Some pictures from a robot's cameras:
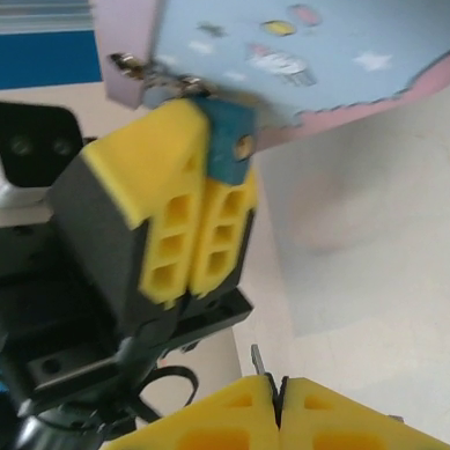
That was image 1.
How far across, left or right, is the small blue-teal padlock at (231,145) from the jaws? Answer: left 16 mm
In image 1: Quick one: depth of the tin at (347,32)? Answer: 94 mm
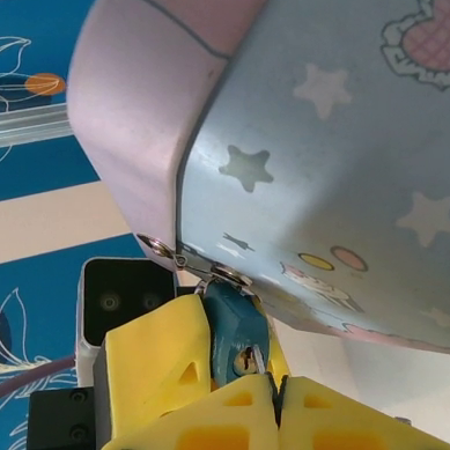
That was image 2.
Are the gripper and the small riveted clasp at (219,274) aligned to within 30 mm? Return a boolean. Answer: true
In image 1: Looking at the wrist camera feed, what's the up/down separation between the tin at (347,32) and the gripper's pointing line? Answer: up 69 mm
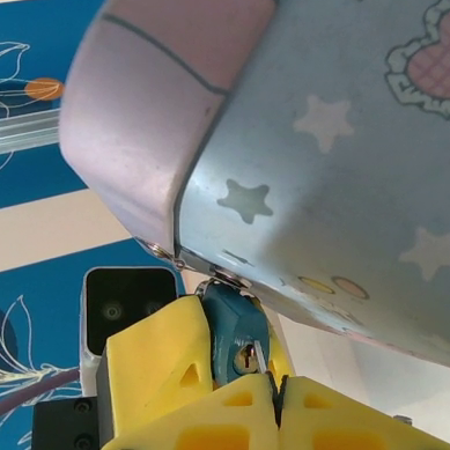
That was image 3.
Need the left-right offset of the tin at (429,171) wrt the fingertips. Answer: right 20 mm
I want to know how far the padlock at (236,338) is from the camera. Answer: 111 mm
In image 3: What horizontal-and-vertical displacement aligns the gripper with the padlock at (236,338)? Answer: left 11 mm / up 1 mm
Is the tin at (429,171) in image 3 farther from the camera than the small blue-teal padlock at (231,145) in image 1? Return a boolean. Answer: false
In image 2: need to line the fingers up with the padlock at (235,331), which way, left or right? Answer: left
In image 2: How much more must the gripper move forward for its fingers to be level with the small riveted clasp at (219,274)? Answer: 33 mm
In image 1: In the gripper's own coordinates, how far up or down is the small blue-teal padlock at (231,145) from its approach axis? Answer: up 35 mm
